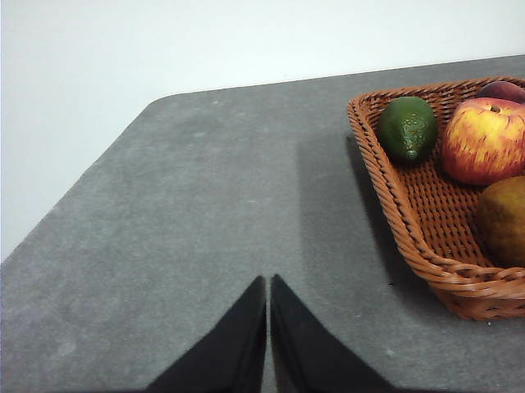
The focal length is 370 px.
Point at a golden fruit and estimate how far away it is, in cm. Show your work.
Position in the image: (503, 219)
Edge pixels: (500, 180), (500, 261)
Size in pixels = 261 - 180 = 81 px
True size ≈ 5.6 cm
Distance from the camera = focal length × true size / size in pixels = 370 × 5.6 / 81 = 25.6 cm
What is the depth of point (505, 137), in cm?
28.9
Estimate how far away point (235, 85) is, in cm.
71.2
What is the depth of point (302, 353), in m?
0.078
